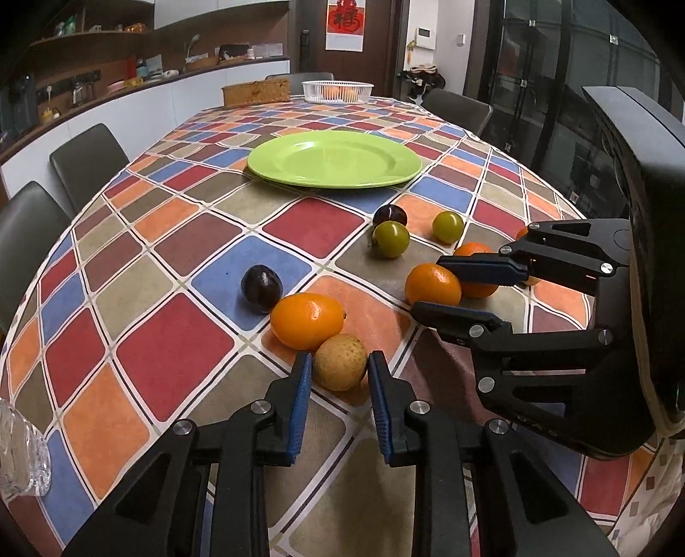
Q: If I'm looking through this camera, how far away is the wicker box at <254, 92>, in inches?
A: 28.5 in
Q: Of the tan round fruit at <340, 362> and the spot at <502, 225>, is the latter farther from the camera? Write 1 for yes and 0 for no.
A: 1
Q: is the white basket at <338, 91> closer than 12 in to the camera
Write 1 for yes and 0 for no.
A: 0
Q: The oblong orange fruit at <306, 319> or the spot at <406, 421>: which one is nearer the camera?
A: the spot at <406, 421>
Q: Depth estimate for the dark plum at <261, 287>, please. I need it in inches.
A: 5.7 in
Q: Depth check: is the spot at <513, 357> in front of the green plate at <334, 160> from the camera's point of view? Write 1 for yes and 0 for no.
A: 1
